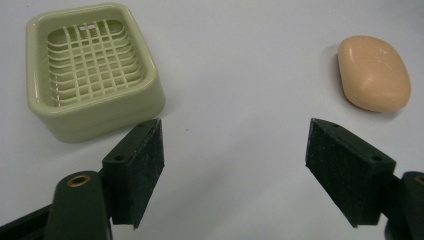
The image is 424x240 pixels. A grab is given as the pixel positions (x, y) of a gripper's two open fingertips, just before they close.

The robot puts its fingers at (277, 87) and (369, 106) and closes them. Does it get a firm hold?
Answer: No

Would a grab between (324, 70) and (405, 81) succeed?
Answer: Yes

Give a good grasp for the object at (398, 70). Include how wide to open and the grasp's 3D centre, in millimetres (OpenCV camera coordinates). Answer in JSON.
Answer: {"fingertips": [[322, 76], [415, 99]], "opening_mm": 82, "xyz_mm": [142, -30, 197]}

